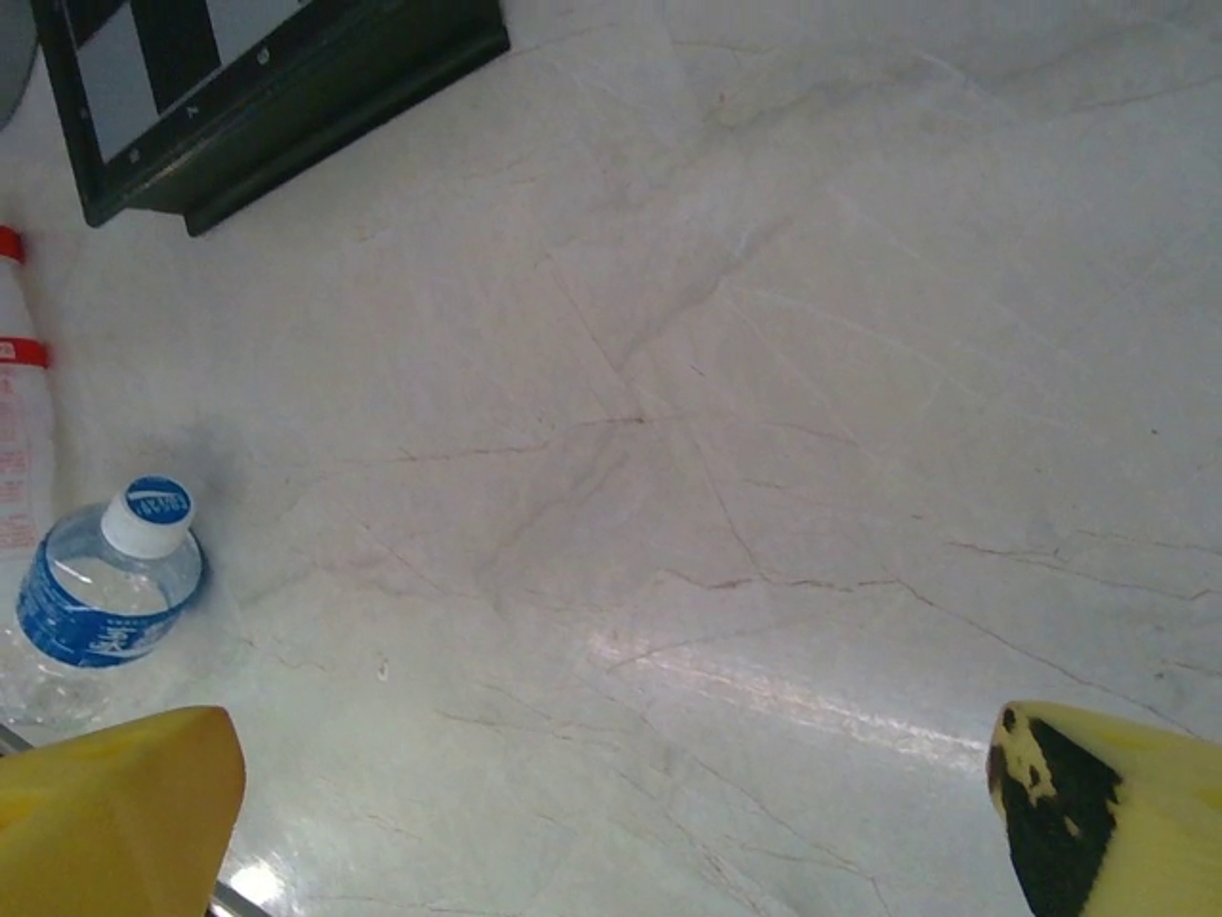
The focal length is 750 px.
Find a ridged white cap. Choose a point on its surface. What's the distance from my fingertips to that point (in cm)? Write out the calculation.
Where the fingertips would meet: pixel (614, 744), depth ≈ 9.3 cm
Ridged white cap: pixel (146, 520), depth ≈ 30.1 cm
Ahead = object depth - fingertip depth = 30.1 - 9.3 = 20.8 cm
Right of the fingertips ≈ -18.6 cm
Down from the fingertips ≈ -1.1 cm
Distance = √(ahead² + right² + down²) = √(20.8² + (-18.6)² + (-1.1)²) = 27.9 cm
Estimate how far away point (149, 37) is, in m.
0.249
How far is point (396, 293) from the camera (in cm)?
26.4
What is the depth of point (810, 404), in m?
0.194
